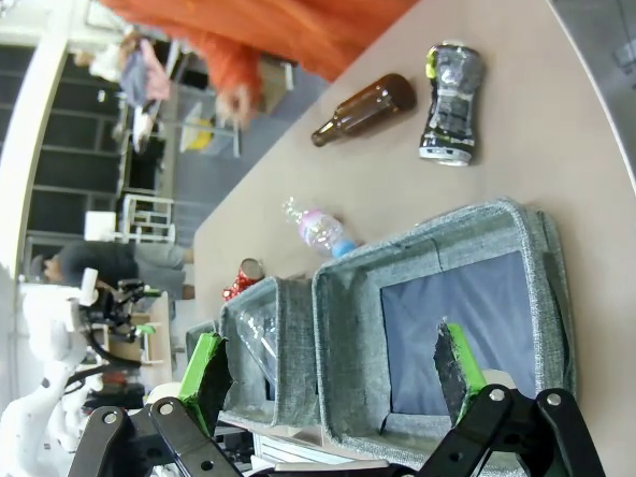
Out of the spot at pixel (8, 317) and the spot at pixel (119, 417), which one is the farther away? Tell me briefly. Answer: It would be the spot at pixel (8, 317).
Out of the spot at pixel (511, 11) and the spot at pixel (420, 27), which one is the farther away? Tell me briefly. Answer: It would be the spot at pixel (420, 27).
Out of the spot at pixel (410, 23) and the spot at pixel (598, 138), which one is the farther away? Tell me briefly. Answer: It would be the spot at pixel (410, 23).
I want to know how far the spot at pixel (387, 117) is from the camera. Tell me briefly. Answer: Around 496 mm.
Checking: how far is the spot at pixel (420, 27) from the spot at pixel (8, 317)? Tell me briefly. Answer: My estimate is 5077 mm.
I'm wondering how far the spot at pixel (511, 11) is from the spot at pixel (410, 23). Tell me briefly. Answer: My estimate is 170 mm.
